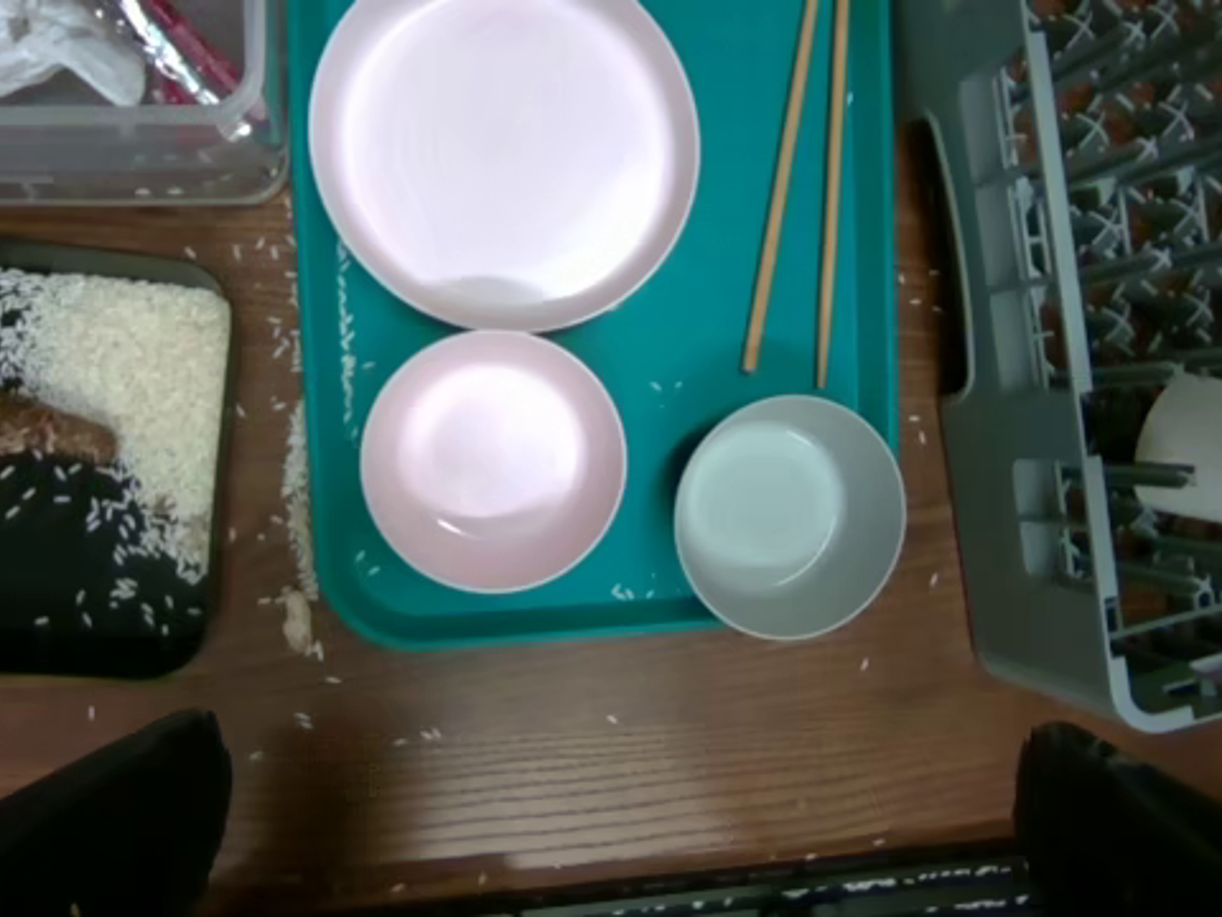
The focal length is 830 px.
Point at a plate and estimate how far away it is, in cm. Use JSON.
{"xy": [502, 123], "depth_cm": 41.0}
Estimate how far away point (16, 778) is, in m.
0.39
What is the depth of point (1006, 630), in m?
0.45
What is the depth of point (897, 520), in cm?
41.5
